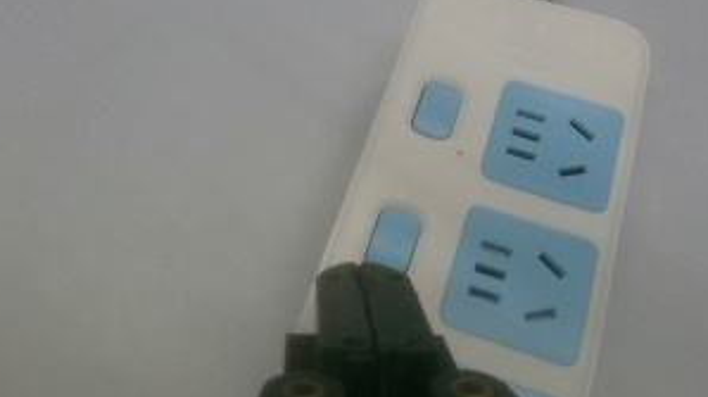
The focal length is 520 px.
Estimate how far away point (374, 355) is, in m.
0.078
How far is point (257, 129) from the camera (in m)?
0.176
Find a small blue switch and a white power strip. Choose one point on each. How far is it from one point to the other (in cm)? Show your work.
Small blue switch: at (440, 98), depth ≈ 14.6 cm
White power strip: at (483, 205), depth ≈ 13.5 cm
Offset in the image plane ≈ 3.3 cm
Depth offset = 14.6 - 13.5 = 1.1 cm
Straight-line distance = √(offset in the image plane² + depth offset²) = √(3.3² + 1.1²) = 3.5 cm
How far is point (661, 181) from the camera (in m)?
0.172
